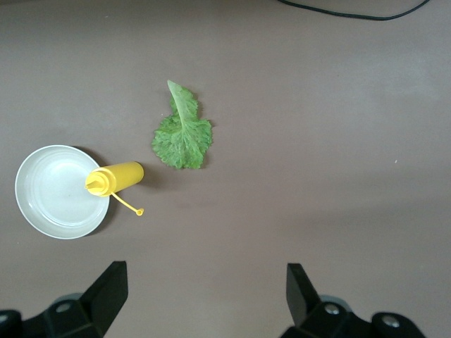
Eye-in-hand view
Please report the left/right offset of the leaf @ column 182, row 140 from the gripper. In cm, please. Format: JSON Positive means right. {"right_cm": -7.5}
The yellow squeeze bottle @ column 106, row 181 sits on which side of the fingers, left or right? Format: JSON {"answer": "left"}
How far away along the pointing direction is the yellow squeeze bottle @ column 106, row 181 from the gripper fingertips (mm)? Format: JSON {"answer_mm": 259}
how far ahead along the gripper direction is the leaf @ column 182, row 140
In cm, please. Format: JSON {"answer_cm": 38.9}
